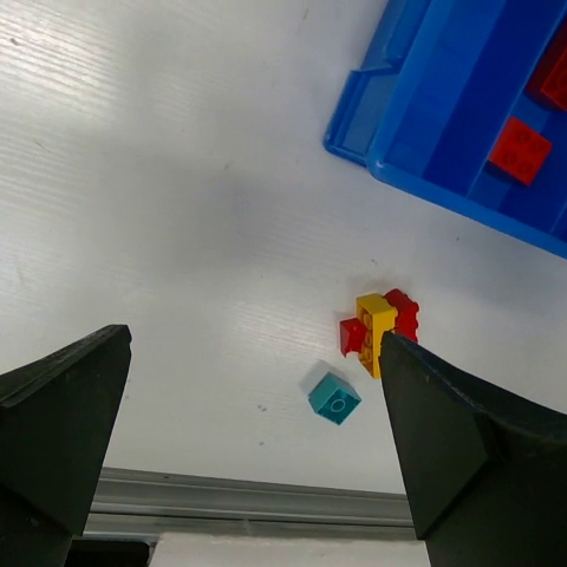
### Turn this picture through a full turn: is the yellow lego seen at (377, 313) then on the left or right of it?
Right.

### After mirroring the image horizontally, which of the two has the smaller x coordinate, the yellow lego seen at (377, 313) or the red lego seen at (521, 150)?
The red lego.

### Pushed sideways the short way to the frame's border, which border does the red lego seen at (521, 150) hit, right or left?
Right.

